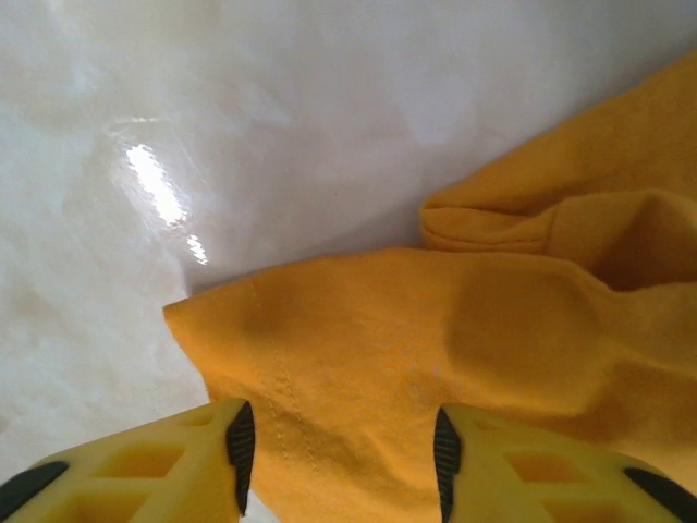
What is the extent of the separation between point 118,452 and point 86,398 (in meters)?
0.065

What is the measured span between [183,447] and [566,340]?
3.25 inches

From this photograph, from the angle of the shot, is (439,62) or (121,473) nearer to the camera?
(121,473)

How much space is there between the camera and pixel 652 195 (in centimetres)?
8.3

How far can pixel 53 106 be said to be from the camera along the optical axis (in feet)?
0.311

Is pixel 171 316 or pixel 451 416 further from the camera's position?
pixel 171 316

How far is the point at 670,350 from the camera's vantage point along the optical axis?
0.297 ft

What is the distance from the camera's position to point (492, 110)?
0.304 feet

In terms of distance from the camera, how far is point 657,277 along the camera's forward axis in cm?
8.8

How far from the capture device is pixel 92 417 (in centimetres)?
12.5

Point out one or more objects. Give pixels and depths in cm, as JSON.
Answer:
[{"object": "sleeve cloth", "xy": [436, 328], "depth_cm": 10.1}]

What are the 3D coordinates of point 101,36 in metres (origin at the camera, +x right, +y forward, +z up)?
(-0.051, 0.090, 0.048)

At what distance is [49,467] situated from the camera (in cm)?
6.4

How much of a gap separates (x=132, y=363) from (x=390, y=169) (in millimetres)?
87

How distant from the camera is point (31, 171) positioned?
100 mm

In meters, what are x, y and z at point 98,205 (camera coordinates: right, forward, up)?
(-0.059, 0.103, 0.014)

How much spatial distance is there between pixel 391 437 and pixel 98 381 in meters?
0.083

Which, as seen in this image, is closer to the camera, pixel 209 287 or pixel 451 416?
pixel 451 416
